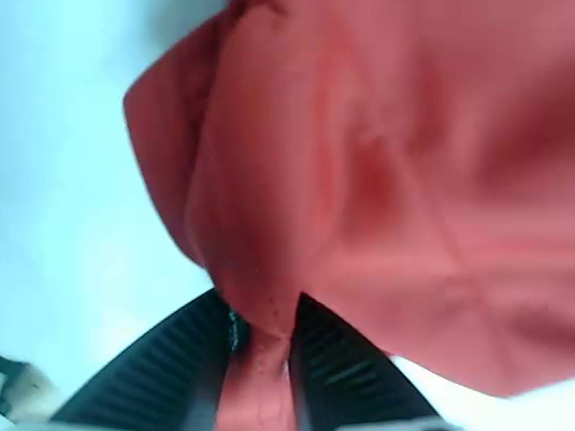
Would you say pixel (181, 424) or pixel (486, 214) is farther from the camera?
pixel (486, 214)
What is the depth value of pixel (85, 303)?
159 mm
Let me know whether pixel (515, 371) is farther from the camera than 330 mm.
no
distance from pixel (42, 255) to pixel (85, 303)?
21 mm
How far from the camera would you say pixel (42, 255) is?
151 mm
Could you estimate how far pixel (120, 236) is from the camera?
146 mm
